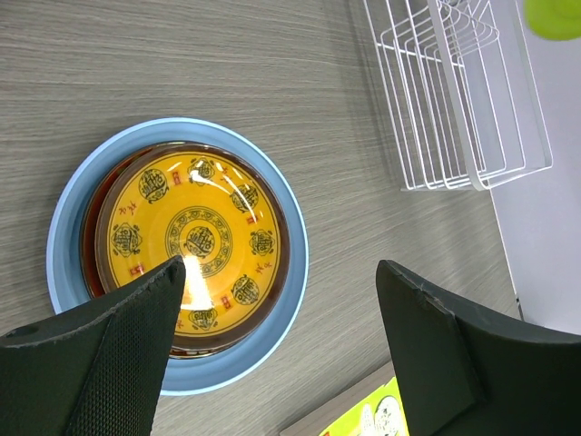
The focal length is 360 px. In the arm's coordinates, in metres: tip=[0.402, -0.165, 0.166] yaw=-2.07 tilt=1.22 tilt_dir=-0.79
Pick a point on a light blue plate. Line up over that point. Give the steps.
Light blue plate: at (188, 376)
Where the gripper would land: (160, 283)
Gap right in the picture ~ 0.019 m
Gap up in the picture ~ -0.064 m
Picture right, in the arm's axes = (cos(yaw), sin(yaw)) = (cos(-2.07), sin(-2.07)) = (-0.479, -0.878)
Picture up, in the arm's axes = (-sin(yaw), cos(yaw)) = (0.878, -0.479)
Move = gap right * picture right + gap up * picture up = 0.019 * (-0.479, -0.878) + (-0.064) * (0.878, -0.479) = (-0.065, 0.014) m
Goal = tip + move = (0.402, -0.165) + (-0.065, 0.014) = (0.337, -0.151) m
Distance to move = sqrt((-0.065)**2 + 0.014**2) = 0.066 m
Lined up before the move (within 0.02 m)? 0.066 >= 0.02, so no
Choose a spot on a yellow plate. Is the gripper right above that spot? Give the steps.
Yellow plate: at (188, 200)
Where the gripper would land: (160, 283)
Gap right in the picture ~ 0.009 m
Gap up in the picture ~ 0.062 m
Picture right, in the arm's axes = (cos(yaw), sin(yaw)) = (cos(-2.07), sin(-2.07)) = (-0.479, -0.878)
Picture up, in the arm's axes = (-sin(yaw), cos(yaw)) = (0.878, -0.479)
Move = gap right * picture right + gap up * picture up = 0.009 * (-0.479, -0.878) + 0.062 * (0.878, -0.479) = (0.050, -0.038) m
Goal = tip + move = (0.402, -0.165) + (0.050, -0.038) = (0.452, -0.203) m
Distance to move = sqrt(0.050**2 + (-0.038)**2) = 0.063 m
Lined up (within 0.02 m)? 0.063 >= 0.02, so no
